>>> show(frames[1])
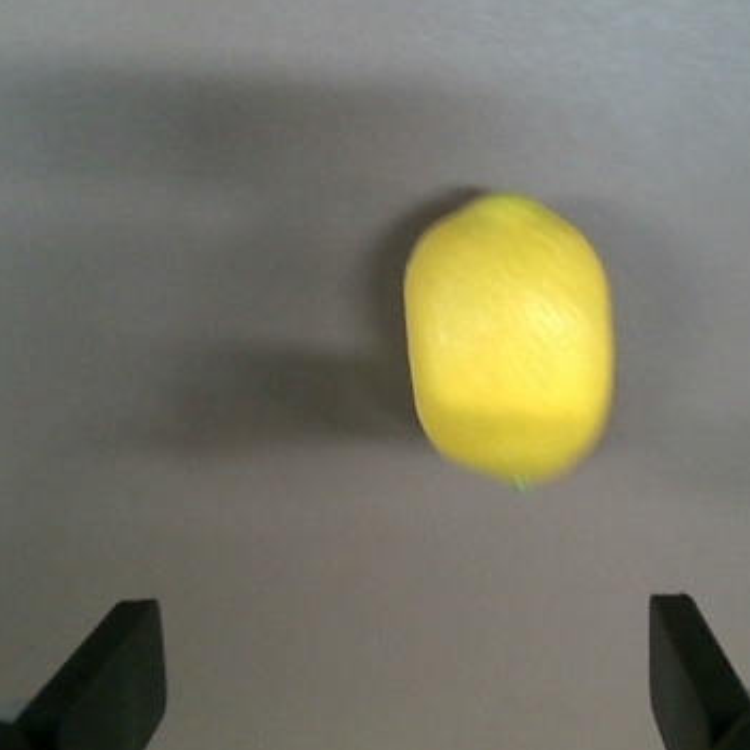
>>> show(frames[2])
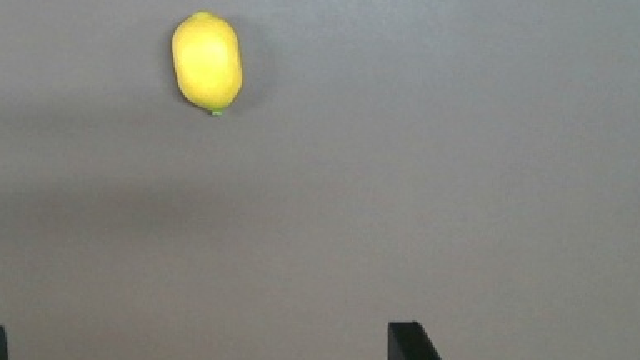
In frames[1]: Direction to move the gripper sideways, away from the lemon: left.
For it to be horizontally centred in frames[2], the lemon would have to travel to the right.
